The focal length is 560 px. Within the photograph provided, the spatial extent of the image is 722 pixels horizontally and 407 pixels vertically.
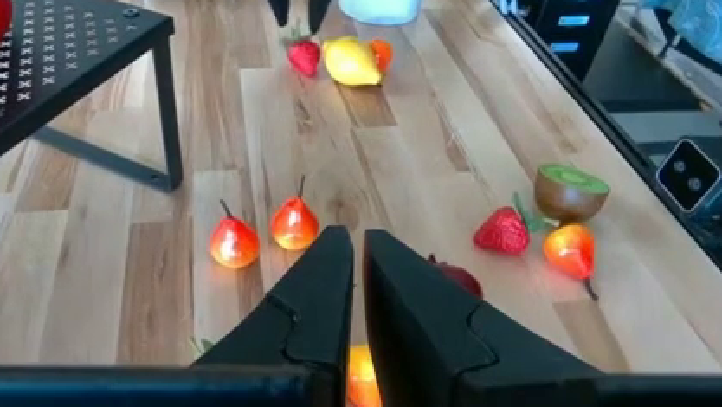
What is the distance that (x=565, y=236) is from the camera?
1.273ft

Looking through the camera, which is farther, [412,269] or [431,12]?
[431,12]

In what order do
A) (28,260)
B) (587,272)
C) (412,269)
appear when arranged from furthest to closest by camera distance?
(587,272), (28,260), (412,269)

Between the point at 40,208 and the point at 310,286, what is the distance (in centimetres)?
37.8

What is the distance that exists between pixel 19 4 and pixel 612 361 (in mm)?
420

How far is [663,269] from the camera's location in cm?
41.3

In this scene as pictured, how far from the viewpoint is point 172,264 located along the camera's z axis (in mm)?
365

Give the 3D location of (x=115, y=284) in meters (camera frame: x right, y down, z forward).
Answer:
(-0.158, 0.052, 0.349)

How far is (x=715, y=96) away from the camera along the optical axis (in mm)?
2477

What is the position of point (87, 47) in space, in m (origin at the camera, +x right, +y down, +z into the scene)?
(-0.152, -0.086, 0.292)

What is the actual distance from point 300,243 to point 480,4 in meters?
0.462

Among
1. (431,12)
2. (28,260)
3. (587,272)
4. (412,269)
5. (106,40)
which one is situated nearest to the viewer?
(412,269)

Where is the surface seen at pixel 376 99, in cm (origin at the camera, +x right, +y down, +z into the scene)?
(1.3, -9.8, 52.5)

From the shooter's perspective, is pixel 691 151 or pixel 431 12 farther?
pixel 431 12

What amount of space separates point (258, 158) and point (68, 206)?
0.148 meters

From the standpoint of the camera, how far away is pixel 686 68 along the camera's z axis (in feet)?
8.640

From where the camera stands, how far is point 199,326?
33.6 centimetres

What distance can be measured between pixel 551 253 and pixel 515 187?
80mm

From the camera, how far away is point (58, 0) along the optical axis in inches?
12.78

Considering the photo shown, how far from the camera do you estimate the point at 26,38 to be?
0.291m

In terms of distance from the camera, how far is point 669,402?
3.8 cm

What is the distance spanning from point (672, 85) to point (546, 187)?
96.55 inches

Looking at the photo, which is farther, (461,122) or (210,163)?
(461,122)
